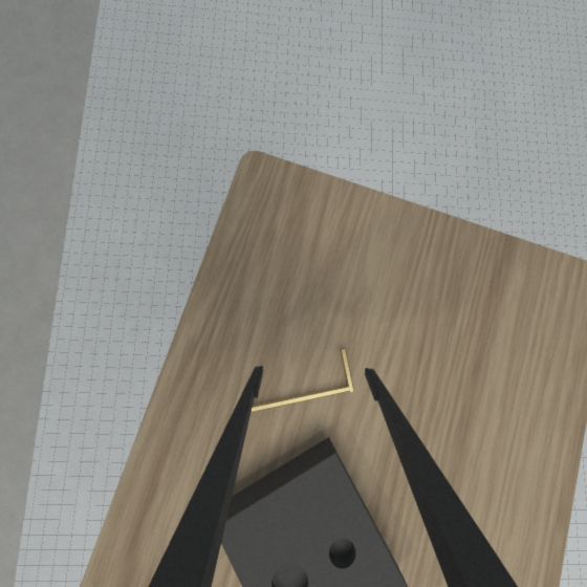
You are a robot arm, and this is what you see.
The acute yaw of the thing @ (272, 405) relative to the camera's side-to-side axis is 11°.
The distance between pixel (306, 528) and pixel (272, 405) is 76 mm.
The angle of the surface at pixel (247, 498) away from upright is 0°.
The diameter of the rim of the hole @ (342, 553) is 17 mm.
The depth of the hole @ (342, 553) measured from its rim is 9 mm.
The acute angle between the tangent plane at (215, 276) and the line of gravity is 90°.
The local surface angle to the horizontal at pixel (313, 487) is 0°.
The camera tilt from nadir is 7°.
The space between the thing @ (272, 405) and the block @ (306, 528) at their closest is 30 mm.
